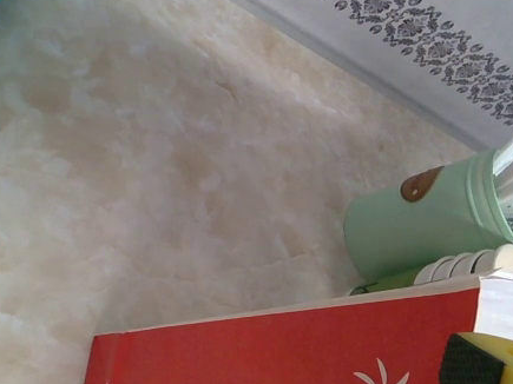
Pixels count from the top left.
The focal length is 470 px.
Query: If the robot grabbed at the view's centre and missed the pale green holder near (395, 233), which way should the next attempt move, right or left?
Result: Right.
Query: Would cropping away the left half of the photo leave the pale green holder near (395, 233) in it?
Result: Yes.
